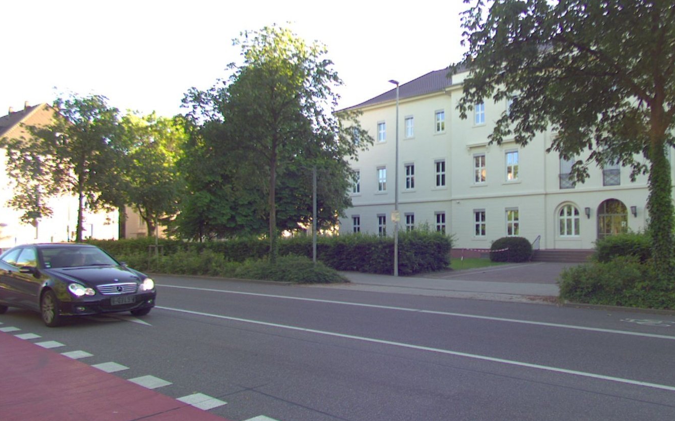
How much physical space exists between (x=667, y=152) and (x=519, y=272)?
13568mm

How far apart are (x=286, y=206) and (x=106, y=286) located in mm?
23931

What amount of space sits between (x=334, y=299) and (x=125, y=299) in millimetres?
5261

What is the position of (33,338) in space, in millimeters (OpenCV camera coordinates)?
(-4581, 1901, 8060)

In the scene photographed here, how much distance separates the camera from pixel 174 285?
1883 cm

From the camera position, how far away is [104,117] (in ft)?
101

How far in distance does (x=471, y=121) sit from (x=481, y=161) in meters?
3.05

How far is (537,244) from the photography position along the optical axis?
33.4 m

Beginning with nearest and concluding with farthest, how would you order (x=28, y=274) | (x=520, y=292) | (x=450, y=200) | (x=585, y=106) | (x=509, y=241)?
(x=28, y=274) < (x=585, y=106) < (x=520, y=292) < (x=509, y=241) < (x=450, y=200)

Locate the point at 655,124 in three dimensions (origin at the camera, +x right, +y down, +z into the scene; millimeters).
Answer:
(7427, -1953, 11289)

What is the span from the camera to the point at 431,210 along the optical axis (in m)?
40.3

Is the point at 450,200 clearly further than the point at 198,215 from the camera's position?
Yes

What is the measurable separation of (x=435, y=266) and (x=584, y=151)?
40.0ft

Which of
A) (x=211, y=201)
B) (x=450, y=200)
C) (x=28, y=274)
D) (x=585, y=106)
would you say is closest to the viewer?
(x=28, y=274)

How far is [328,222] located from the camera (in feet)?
112

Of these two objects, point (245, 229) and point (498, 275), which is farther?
point (245, 229)

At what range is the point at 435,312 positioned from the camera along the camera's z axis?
10447 millimetres

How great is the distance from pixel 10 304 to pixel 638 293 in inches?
515

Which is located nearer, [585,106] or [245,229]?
[585,106]

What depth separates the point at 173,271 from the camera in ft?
79.6

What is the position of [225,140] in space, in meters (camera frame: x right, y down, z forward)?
(-4.31, -2.66, 20.36)

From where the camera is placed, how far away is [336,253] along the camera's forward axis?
24.7 m

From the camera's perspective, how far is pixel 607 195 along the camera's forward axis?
30448 millimetres
